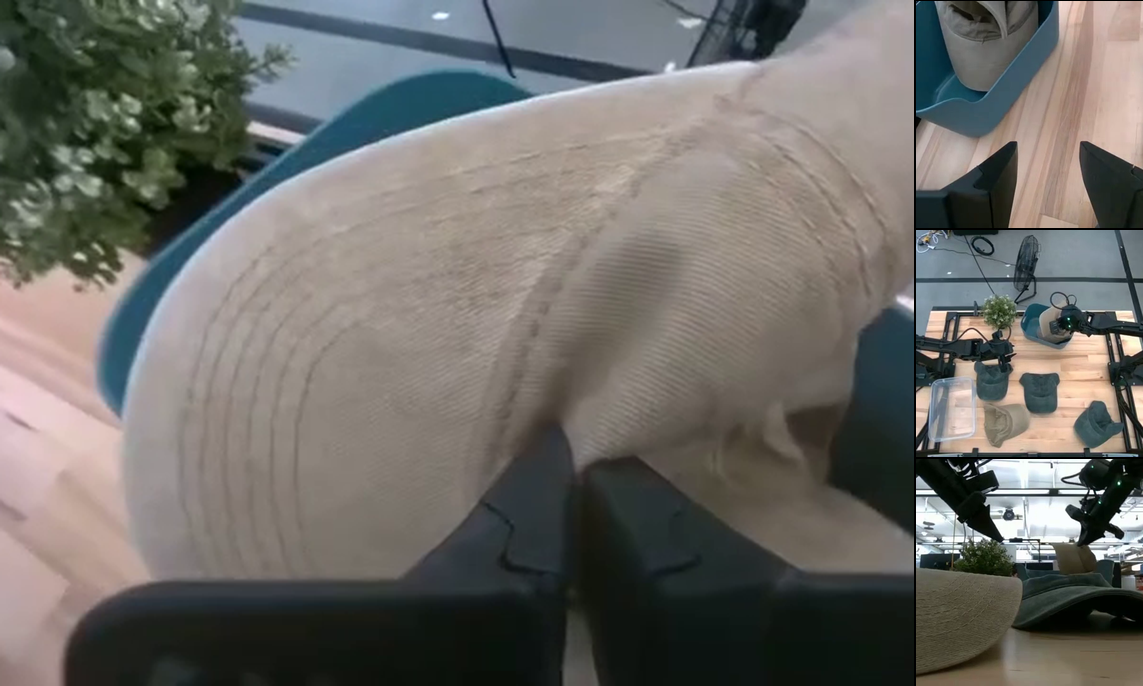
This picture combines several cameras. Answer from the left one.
If I'm looking through this camera, how far away is the crown near (562, 412)?
[A] 3.5 centimeters [B] 10.3 centimeters [C] 2.0 centimeters [D] 6.0 centimeters
[B]

So how far away from us is pixel (872, 152) in this picture?
[A] 9.7 centimeters [B] 14.7 centimeters
[A]

Please tell me the depth of pixel (338, 407) as seen from the camera.
[A] 18.2 centimeters [B] 5.4 centimeters [C] 12.2 centimeters [D] 8.1 centimeters
[C]

Of the two, pixel (666, 469) and pixel (229, 298), which is closest to the camera?
[A] pixel (666, 469) [B] pixel (229, 298)
[A]

Estimate how far from the lens pixel (516, 546) is.
[A] 9.5 centimeters [B] 6.3 centimeters
[B]

From the camera, how far is pixel (399, 538)?
[A] 11.7 centimeters [B] 100.2 centimeters [C] 49.0 centimeters [D] 23.9 centimeters
[A]

At what distance from the camera does pixel (338, 379) appear?
[A] 6.3 centimeters [B] 12.2 centimeters
[B]

